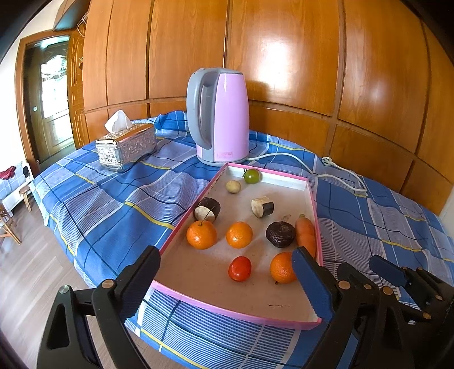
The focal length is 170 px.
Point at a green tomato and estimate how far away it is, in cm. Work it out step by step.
Pixel: (251, 176)
Edge pixels: (243, 176), (262, 176)
Size in the image = 262 - 243 = 19 px
Physical size ≈ 4.1 cm
Depth = focal length × physical size / size in the image = 170 × 4.1 / 19 = 36.7 cm
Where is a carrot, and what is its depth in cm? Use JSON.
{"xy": [306, 234], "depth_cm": 21.7}
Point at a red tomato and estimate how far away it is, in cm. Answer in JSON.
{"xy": [240, 268], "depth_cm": 18.0}
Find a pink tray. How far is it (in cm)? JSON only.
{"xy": [184, 218], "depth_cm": 23.6}
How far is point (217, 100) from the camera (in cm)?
34.0
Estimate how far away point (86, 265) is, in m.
0.195
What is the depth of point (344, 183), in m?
0.367
